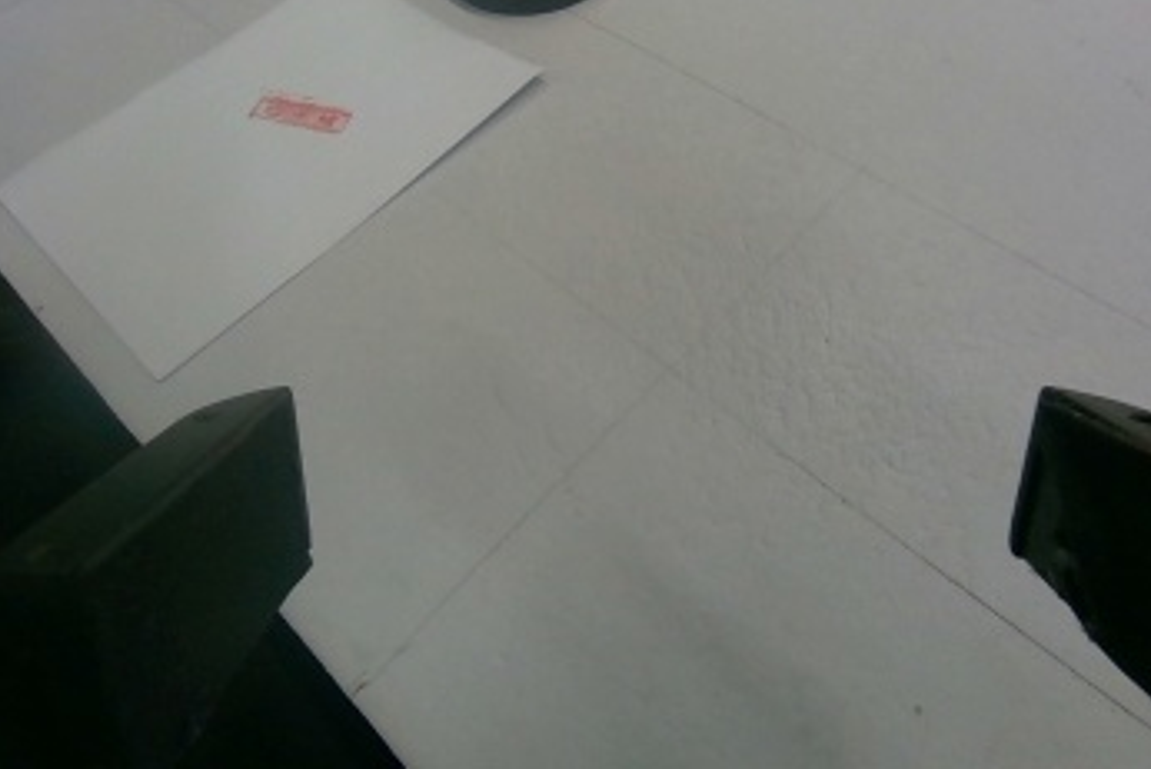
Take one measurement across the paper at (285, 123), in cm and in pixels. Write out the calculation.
True size: about 14.8 cm
Endpoints: (77, 286), (421, 17)
Size in the image = sqrt((421 - 77)^2 + (286 - 17)^2) = 437 px
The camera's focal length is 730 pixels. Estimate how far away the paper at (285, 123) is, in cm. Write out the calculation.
Depth = focal length * true size / size in the image = 730 * 14.8 / 437 = 24.7 cm
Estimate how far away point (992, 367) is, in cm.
18.6
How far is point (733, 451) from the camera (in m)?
0.179
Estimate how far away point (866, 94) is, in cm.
23.6
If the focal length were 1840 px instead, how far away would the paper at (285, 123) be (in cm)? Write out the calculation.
Depth = focal length * true size / size in the image = 1840 * 14.8 / 437 = 62.3 cm
